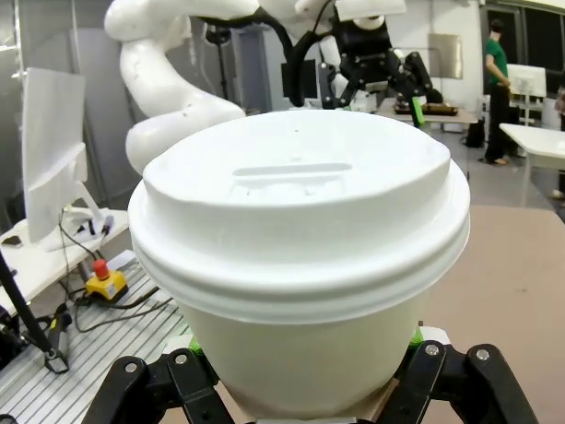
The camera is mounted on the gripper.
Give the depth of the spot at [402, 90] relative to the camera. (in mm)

395 millimetres.

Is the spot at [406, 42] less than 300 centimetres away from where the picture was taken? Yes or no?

No.

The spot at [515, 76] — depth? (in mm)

3436 millimetres.

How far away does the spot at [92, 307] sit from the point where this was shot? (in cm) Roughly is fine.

72 centimetres.

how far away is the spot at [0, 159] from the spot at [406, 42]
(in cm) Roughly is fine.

583 centimetres.

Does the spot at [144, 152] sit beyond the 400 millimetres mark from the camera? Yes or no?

Yes.

